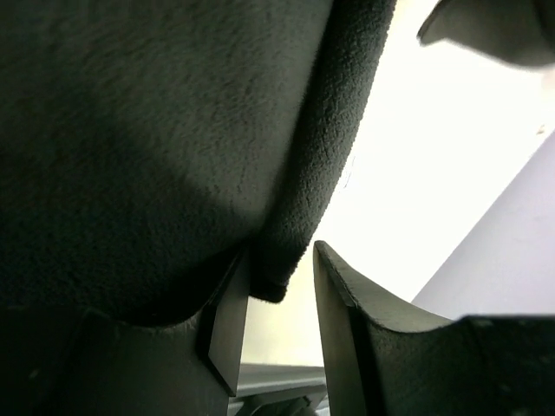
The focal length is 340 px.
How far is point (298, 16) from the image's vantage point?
0.310 ft

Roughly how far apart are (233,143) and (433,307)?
58.6 centimetres

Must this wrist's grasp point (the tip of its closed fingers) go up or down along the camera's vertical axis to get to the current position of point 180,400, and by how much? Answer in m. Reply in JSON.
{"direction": "down", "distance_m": 0.018}

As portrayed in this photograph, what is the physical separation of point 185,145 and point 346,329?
0.206 feet

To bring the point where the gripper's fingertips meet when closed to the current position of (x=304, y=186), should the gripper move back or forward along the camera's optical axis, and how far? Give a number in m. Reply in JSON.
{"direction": "back", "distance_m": 0.023}

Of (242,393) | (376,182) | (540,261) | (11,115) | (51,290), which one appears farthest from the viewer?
(540,261)

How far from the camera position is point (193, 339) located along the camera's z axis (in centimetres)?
6.4

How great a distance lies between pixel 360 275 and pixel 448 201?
0.945ft

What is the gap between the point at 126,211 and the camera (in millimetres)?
91

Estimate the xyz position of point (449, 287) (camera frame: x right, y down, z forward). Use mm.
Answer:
(287, 129, 590)

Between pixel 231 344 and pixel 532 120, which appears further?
pixel 532 120

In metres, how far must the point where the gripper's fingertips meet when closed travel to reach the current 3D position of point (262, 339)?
0.100

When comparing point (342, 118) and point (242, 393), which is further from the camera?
point (242, 393)

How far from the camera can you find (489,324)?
33 mm

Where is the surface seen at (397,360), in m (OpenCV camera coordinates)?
(0.017, 0.022, 0.050)

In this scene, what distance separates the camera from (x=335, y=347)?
96 mm

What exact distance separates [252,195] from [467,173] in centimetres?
30.0

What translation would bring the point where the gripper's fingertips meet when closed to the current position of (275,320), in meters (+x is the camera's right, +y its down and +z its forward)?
(-0.005, 0.052, 0.073)

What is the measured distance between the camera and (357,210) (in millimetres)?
217

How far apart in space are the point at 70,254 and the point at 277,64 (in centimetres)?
7.6

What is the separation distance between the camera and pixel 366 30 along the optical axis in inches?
4.18

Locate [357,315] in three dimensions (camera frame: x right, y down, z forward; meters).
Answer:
(0.016, 0.022, 0.075)

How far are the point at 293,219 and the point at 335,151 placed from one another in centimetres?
3.0

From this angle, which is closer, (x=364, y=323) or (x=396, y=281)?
(x=364, y=323)

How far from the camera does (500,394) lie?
30mm

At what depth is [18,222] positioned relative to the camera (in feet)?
0.248

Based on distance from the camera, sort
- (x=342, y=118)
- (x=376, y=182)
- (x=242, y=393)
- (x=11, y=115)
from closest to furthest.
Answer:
(x=11, y=115)
(x=342, y=118)
(x=376, y=182)
(x=242, y=393)
